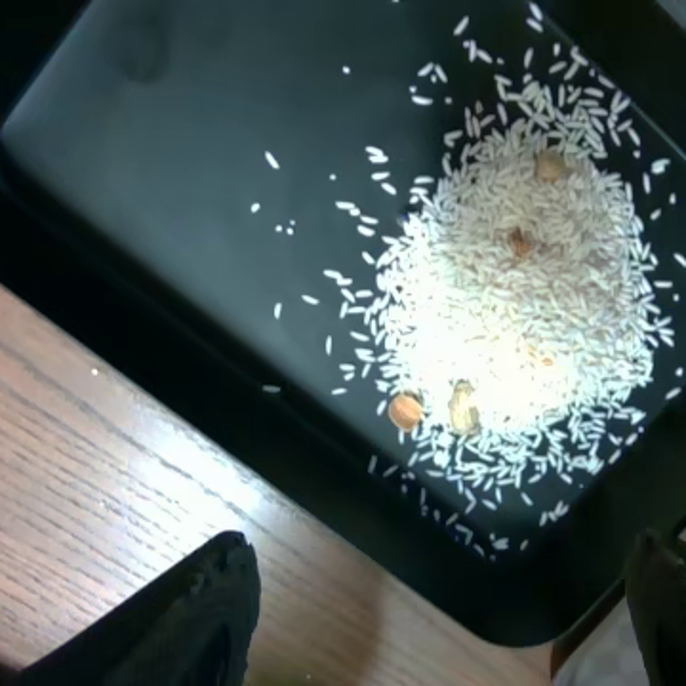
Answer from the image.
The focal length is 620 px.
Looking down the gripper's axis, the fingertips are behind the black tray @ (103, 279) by 0.14 m.
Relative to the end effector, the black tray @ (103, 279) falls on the left.
